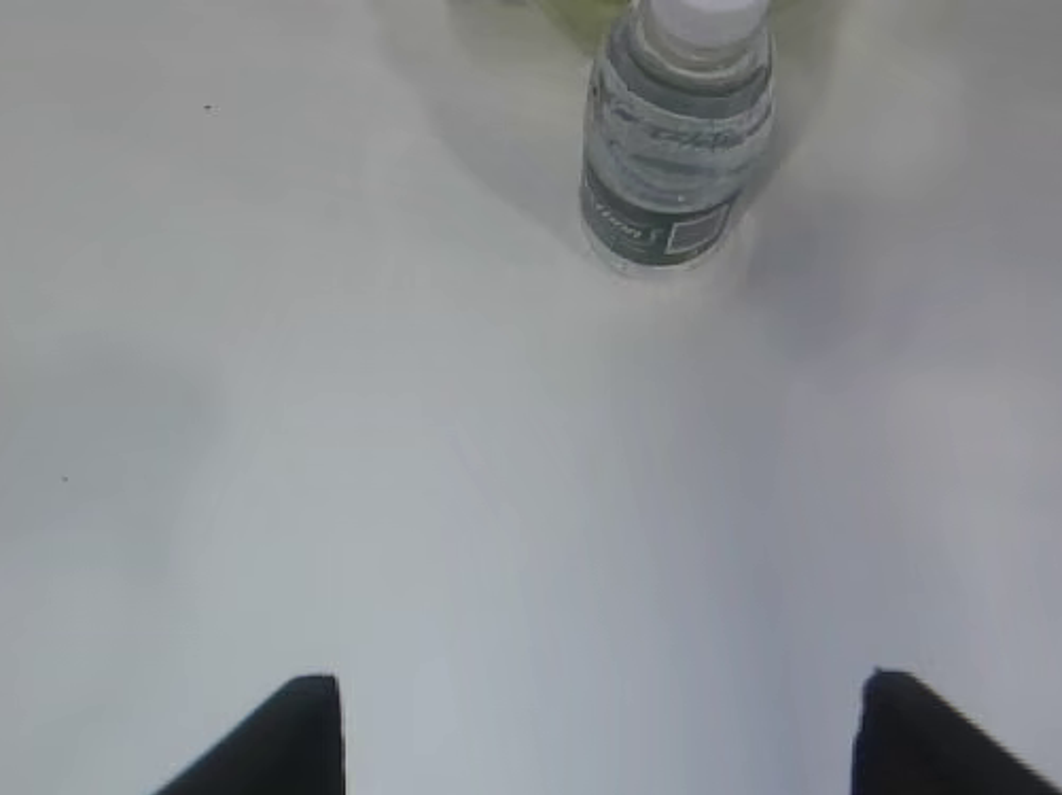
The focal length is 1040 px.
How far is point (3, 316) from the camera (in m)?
0.423
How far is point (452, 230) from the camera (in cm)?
43.2
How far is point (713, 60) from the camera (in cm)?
28.2
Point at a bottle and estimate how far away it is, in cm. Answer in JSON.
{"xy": [683, 90], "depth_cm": 29.4}
